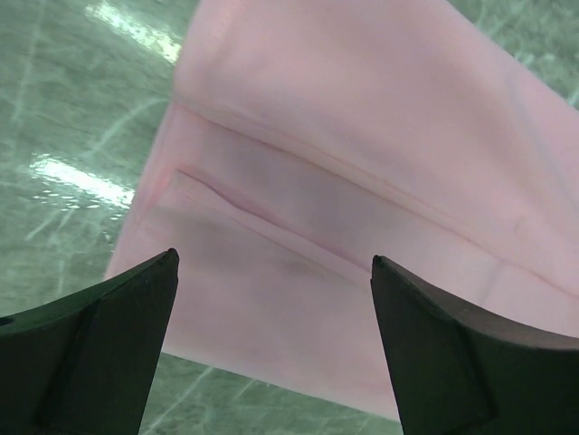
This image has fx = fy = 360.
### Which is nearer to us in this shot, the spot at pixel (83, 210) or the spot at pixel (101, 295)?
The spot at pixel (101, 295)

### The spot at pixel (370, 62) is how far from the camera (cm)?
19.1 cm

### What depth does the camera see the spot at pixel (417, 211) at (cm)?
22.5 cm

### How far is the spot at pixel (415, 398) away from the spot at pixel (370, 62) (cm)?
16.4 cm

